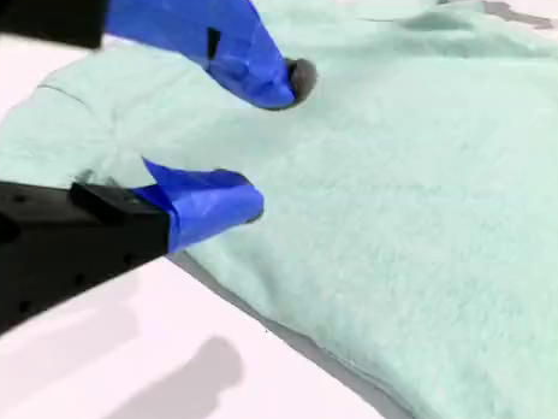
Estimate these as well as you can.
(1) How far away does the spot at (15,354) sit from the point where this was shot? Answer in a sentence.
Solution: The z-distance from the camera to the spot at (15,354) is 4.7 in.
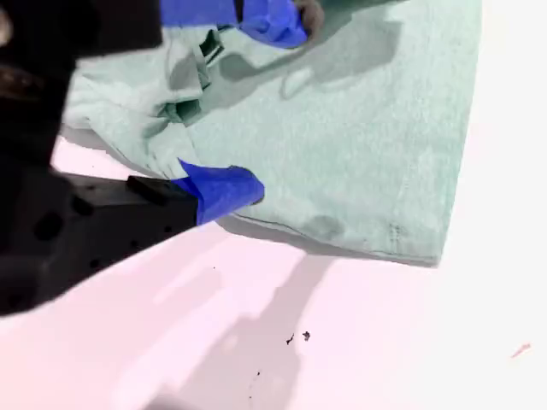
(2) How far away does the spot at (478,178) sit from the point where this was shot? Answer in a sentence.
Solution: The z-distance from the camera to the spot at (478,178) is 4.7 in.
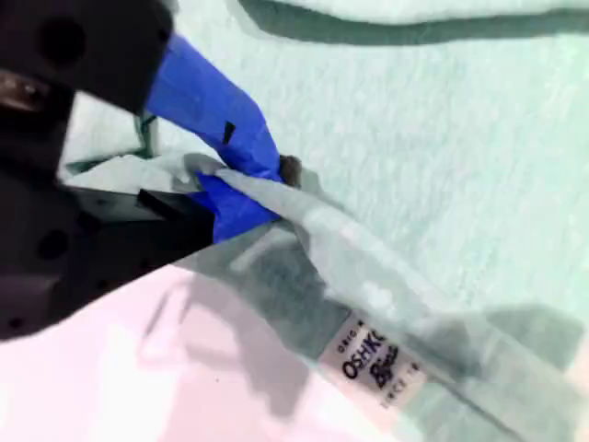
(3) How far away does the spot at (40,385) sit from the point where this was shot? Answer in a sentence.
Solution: The z-distance from the camera to the spot at (40,385) is 8.4 in.
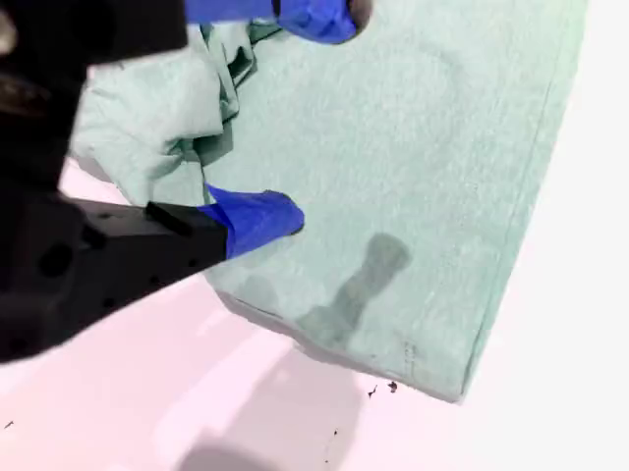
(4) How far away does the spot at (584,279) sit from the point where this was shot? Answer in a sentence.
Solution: The z-distance from the camera to the spot at (584,279) is 4.0 in.
